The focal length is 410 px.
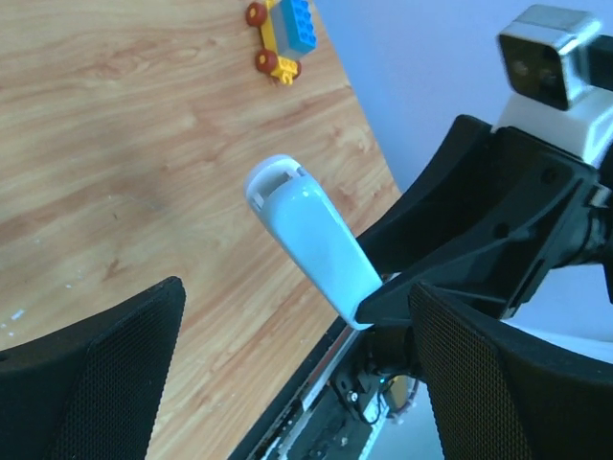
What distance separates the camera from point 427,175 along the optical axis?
0.24 metres

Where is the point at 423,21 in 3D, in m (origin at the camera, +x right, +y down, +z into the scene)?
(0.182, -0.324, 0.646)

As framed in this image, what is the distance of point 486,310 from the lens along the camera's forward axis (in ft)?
0.73

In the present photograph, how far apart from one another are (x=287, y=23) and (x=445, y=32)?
0.27 meters

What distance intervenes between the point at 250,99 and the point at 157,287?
41.9 centimetres

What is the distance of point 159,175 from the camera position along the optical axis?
0.39 metres

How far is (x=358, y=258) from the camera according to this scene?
192 mm

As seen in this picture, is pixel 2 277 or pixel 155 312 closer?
pixel 155 312

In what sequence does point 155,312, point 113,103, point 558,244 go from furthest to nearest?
point 113,103 > point 558,244 > point 155,312

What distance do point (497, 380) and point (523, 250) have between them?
0.477 feet

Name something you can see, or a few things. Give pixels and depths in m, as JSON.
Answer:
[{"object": "toy-brick car", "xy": [283, 34], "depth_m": 0.515}]

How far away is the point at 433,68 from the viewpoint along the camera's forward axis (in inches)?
26.29

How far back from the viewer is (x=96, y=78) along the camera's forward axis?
364 millimetres

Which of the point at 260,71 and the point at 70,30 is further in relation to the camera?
the point at 260,71

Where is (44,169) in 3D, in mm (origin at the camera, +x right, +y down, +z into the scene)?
(-205, -48, 316)

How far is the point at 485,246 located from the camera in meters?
0.20

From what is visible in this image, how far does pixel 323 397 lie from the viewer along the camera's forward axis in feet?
1.60

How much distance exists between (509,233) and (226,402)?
0.31m
